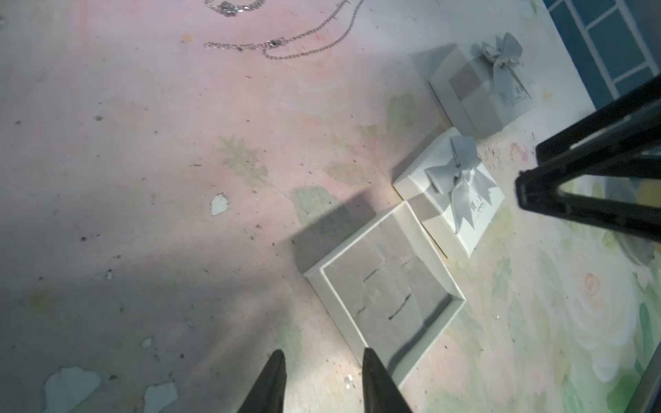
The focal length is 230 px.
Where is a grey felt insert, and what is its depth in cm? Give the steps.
Pixel: (393, 296)
Endpoints: (355, 243), (419, 335)
Apparent size = √((419 - 355)² + (335 - 243)²) = 112 px
Actual size ≈ 7.1 cm
Distance from the camera = focal length × actual size / apparent size = 230 × 7.1 / 112 = 14.6 cm
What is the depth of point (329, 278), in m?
0.14
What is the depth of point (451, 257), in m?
0.18
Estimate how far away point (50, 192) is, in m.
0.11
